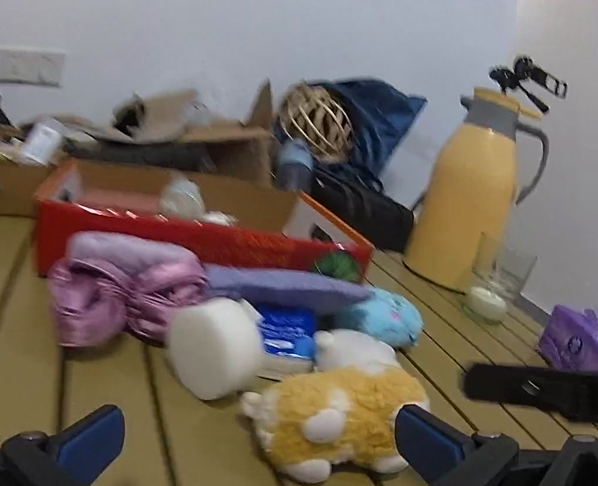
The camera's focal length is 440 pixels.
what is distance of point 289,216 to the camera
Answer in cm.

About 64.0 cm from the camera.

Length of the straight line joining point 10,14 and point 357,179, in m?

0.974 m or so.

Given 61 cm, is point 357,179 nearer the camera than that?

nope

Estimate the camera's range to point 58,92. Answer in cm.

It's about 92.9 cm away.

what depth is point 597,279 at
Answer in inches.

It's roughly 62.8 in from the lens.

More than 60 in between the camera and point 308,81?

nope

